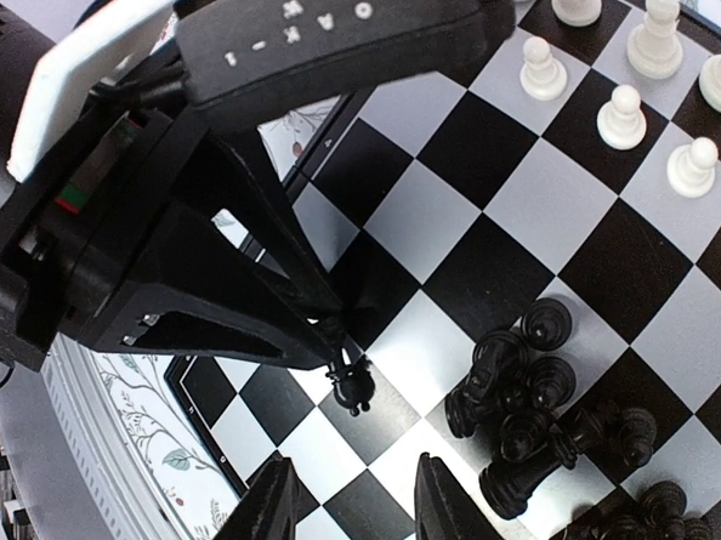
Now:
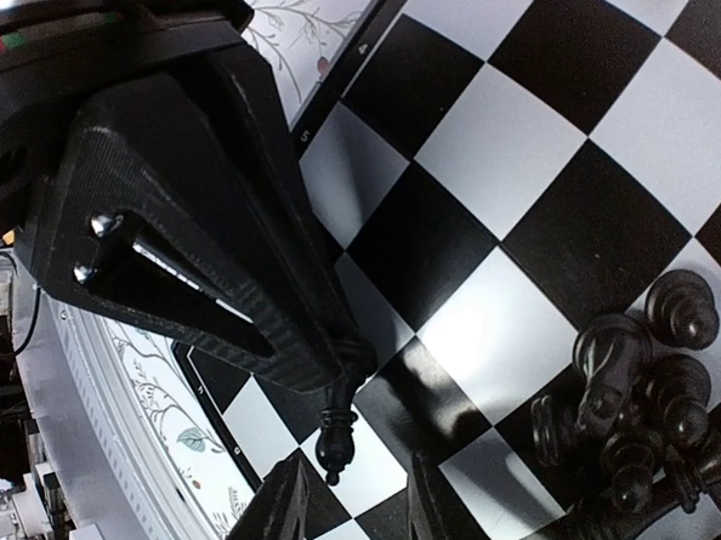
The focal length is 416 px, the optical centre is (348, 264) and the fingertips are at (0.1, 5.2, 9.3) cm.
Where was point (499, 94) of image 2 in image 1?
[423, 181]
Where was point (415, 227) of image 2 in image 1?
[364, 276]
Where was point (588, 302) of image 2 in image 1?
[483, 324]
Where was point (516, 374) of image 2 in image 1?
[435, 378]
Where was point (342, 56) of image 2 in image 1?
[313, 147]
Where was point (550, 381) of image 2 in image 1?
[459, 382]
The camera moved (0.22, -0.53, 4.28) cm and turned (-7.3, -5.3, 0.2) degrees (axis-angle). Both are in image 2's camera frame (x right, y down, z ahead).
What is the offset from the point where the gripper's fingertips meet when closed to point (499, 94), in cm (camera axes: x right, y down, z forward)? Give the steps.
Same point in image 1: (423, 181)
Lens distortion: too large to triangulate
Estimated depth ~ 8.9 cm
Right of the camera ~ 3.6 cm
Down from the camera ~ -4.1 cm
Offset = (right, down, depth) - fingertips = (3.6, -4.1, 8.9) - (0.1, 5.2, 9.3) = (3.5, -9.3, -0.4) cm
If I closed now, would that point be between the fingertips? no
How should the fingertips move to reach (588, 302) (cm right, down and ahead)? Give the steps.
Same point in image 1: (483, 324)
Lens distortion: too large to triangulate
Estimated depth ~ 8.0 cm
Right of the camera ~ 5.2 cm
Down from the camera ~ 0.8 cm
Offset = (right, down, depth) - fingertips = (5.2, 0.8, 8.0) - (0.1, 5.2, 9.3) = (5.1, -4.4, -1.3) cm
If I closed now, would that point be between the fingertips? no
